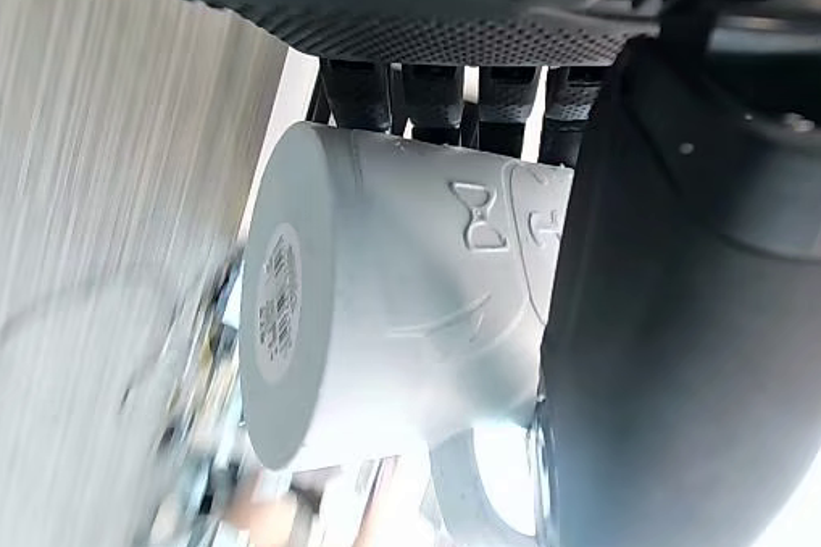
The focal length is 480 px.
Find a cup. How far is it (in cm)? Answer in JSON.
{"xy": [400, 258], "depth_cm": 9.0}
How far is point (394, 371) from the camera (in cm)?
8.8
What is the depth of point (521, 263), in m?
0.10
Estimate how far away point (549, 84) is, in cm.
13.2
